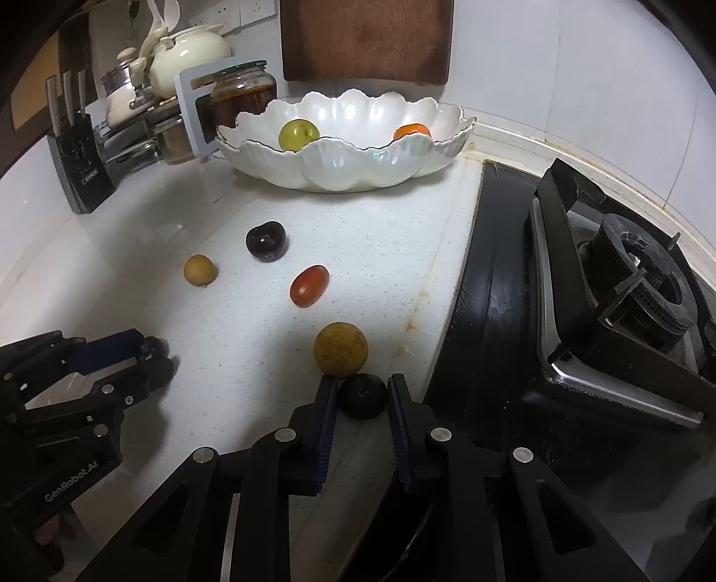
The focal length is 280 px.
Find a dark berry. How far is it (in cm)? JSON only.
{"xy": [364, 392], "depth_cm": 11.6}
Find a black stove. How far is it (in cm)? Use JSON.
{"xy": [577, 352], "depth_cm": 10.1}
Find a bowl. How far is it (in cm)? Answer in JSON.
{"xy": [356, 156], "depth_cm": 17.2}
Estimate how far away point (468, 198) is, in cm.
24.0
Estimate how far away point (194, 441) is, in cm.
11.0
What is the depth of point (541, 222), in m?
0.191
